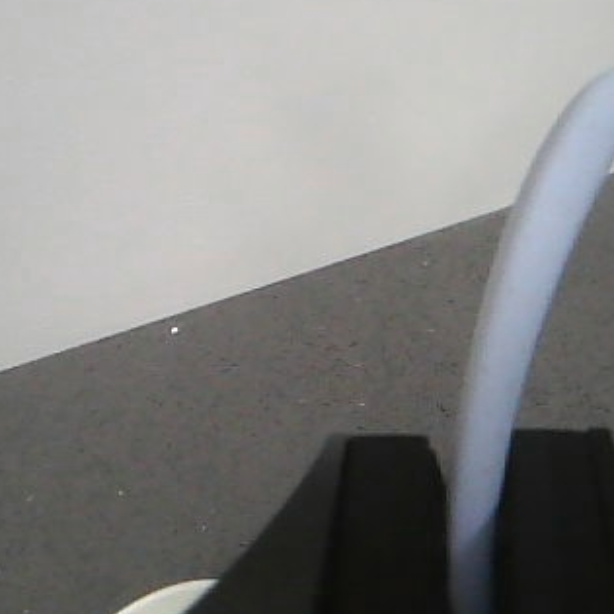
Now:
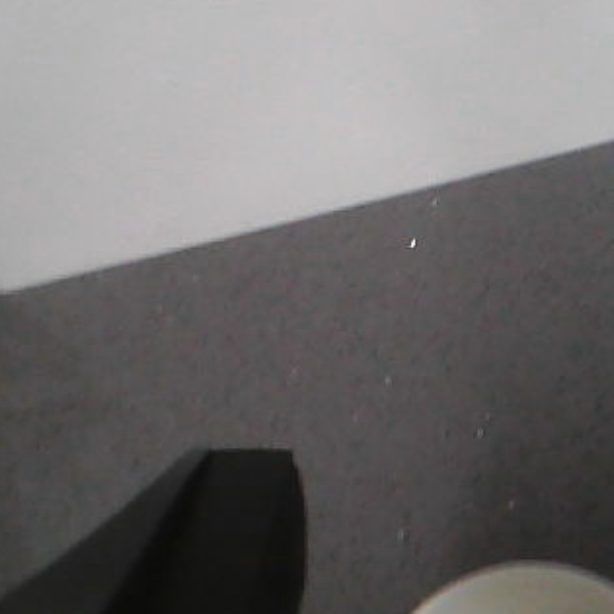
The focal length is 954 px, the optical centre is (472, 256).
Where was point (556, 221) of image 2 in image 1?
[281, 338]
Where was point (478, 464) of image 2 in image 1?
[202, 551]
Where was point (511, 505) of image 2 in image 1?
hidden
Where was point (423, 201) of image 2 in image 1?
[163, 333]
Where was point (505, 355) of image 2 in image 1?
[231, 456]
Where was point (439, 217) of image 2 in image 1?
[177, 345]
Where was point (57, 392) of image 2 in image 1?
out of view
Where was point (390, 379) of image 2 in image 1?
[124, 489]
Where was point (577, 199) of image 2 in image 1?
[300, 319]
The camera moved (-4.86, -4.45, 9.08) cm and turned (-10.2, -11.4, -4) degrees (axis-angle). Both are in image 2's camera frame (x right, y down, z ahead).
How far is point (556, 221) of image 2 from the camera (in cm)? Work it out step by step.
Match in image 1: (281, 338)
Lens distortion: small
With the camera's turn undone = (281, 338) rotated by (10.2, 11.4, 4) degrees = (474, 161)
Disparity in x = 474 - 556 = -82 px
Pixels from centre = 474 - 472 = 2 px
Depth = (focal length × move right - pixels from centre × move ahead) / disparity = (954 × (-4.86) - 2 × 9.08) / (-82) = (-4636.44 - 18.16) / (-82) = -4654.6 / (-82) = 56.8 cm
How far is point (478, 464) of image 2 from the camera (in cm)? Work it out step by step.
Match in image 1: (202, 551)
Lens distortion: small
With the camera's turn undone = (202, 551) rotated by (10.2, 11.4, 4) degrees = (392, 354)
Disparity in y = 354 - 464 = -110 px
Pixels from centre = 354 - 256 = 98 px
Depth = (focal length × move down - pixels from centre × move ahead) / disparity = (954 × (-4.45) - 98 × 9.08) / (-110) = (-4245.3 - 889.84) / (-110) = -5135.14 / (-110) = 46.7 cm
